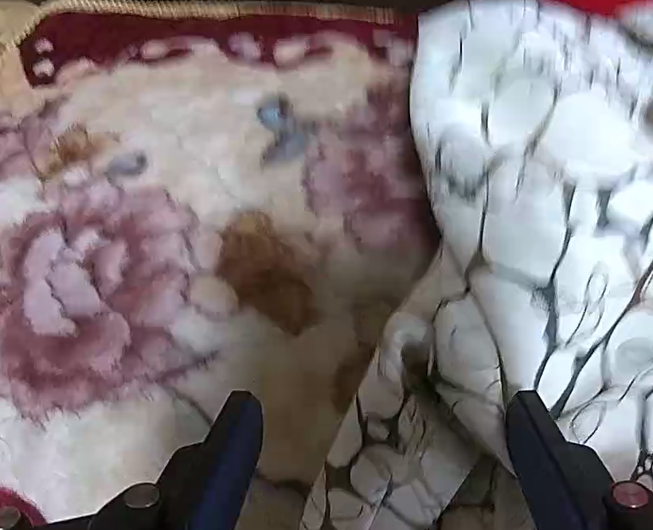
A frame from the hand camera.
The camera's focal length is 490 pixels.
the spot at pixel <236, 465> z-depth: 9 cm
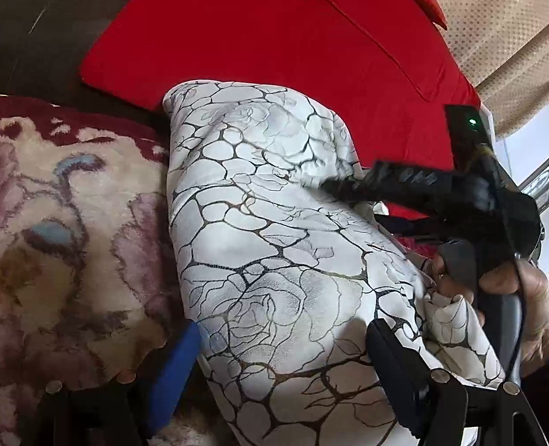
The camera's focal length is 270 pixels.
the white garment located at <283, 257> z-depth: 13 cm
